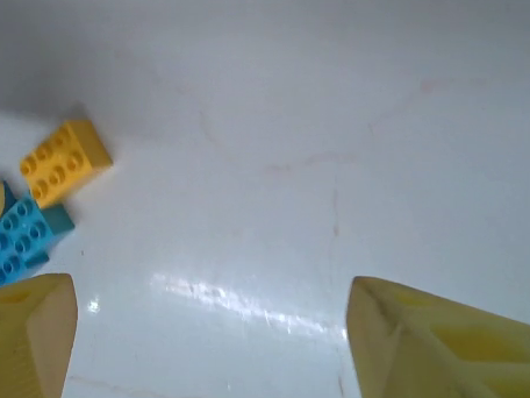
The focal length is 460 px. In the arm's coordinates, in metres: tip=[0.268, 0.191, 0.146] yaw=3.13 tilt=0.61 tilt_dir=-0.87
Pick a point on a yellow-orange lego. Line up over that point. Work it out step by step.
Yellow-orange lego: pixel (72, 156)
Going straight down, the gripper lands at: (328, 200)
Error right in the image ≈ -0.135 m
Error up in the image ≈ 0.017 m
Image right, in the arm's axes = (cos(yaw), sin(yaw)) = (cos(3.13), sin(3.13)) = (-1.000, 0.012)
Image up, in the arm's axes = (-sin(yaw), cos(yaw)) = (-0.012, -1.000)
Move = error right × image right + error up × image up = -0.135 × (-1.000, 0.012) + 0.017 × (-0.012, -1.000) = (0.135, -0.019) m
Target = tip + move = (0.268, 0.191) + (0.135, -0.019) = (0.403, 0.172) m
Distance to move = √(0.135² + (-0.019)²) = 0.136 m
Lined up to begin with (within 0.02 m)? 0.136 ≥ 0.02, so no
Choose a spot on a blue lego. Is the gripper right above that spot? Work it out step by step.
Blue lego: pixel (20, 241)
Going straight down, the gripper lands at: (328, 200)
Error right in the image ≈ -0.177 m
Error up in the image ≈ -0.035 m
Image right, in the arm's axes = (cos(yaw), sin(yaw)) = (cos(3.13), sin(3.13)) = (-1.000, 0.012)
Image up, in the arm's axes = (-sin(yaw), cos(yaw)) = (-0.012, -1.000)
Move = error right × image right + error up × image up = -0.177 × (-1.000, 0.012) + (-0.035) × (-0.012, -1.000) = (0.177, 0.033) m
Target = tip + move = (0.268, 0.191) + (0.177, 0.033) = (0.445, 0.224) m
Distance to move = √(0.177² + 0.033²) = 0.180 m
Lined up (within 0.02 m)? 0.180 ≥ 0.02, so no
